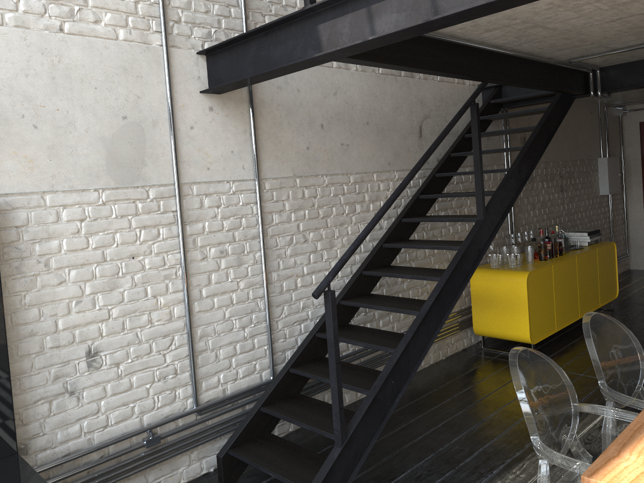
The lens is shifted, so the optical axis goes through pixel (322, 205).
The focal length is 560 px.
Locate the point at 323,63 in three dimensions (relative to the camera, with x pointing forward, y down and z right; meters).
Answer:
(2.74, -0.70, 0.01)

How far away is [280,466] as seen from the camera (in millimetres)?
2918

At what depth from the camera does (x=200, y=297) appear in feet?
10.9

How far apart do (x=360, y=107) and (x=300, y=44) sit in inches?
63.3

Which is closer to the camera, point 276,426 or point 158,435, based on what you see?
point 158,435

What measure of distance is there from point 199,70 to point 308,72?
0.89 meters

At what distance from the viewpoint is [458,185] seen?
207 inches

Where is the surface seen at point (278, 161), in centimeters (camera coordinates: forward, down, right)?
(373, -29, -29)

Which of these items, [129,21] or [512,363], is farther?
[129,21]

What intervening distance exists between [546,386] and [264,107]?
2.36m

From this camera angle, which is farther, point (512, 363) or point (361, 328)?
point (361, 328)

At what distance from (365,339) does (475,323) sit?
6.93 ft

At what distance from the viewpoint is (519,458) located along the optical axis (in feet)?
10.5

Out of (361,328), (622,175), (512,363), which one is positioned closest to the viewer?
(512,363)

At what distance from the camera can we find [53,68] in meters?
2.75

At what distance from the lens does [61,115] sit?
2.77 metres

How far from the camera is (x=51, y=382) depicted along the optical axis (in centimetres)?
272

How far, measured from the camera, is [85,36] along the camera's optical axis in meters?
2.87

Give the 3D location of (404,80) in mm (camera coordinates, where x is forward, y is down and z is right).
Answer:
(4711, -1059, 700)

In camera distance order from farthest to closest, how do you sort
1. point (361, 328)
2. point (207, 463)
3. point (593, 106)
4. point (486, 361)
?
point (593, 106) > point (486, 361) > point (361, 328) > point (207, 463)

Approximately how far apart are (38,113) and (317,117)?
1.87 meters

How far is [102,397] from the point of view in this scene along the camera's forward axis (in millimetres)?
2878

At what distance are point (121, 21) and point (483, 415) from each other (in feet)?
11.0
